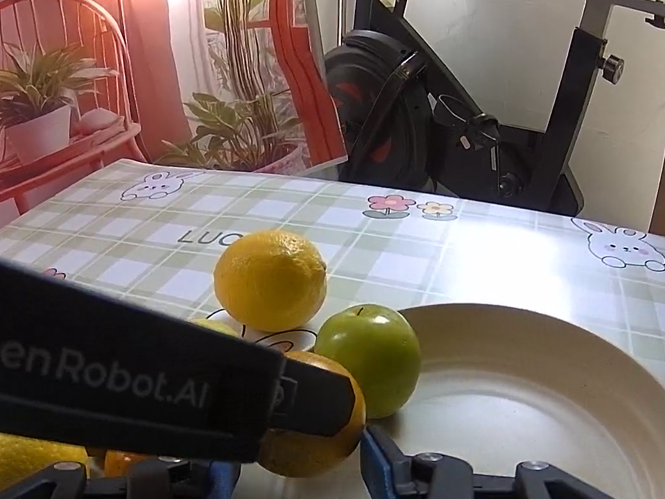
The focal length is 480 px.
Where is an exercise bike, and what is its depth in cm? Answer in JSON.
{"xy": [413, 124], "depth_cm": 104.4}
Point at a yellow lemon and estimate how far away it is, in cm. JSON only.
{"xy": [269, 279], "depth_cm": 23.6}
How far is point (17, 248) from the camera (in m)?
0.41
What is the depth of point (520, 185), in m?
0.90
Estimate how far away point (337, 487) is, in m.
0.18
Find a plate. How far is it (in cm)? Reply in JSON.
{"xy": [512, 386], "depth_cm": 20.9}
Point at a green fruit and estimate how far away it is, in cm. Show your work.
Position in the image: (370, 339)
Edge pixels: (340, 312), (410, 396)
Apparent size = sqrt((410 - 340)^2 + (396 - 312)^2) = 109 px
True size ≈ 4.5 cm
Distance = focal length * true size / apparent size = 480 * 4.5 / 109 = 19.8 cm
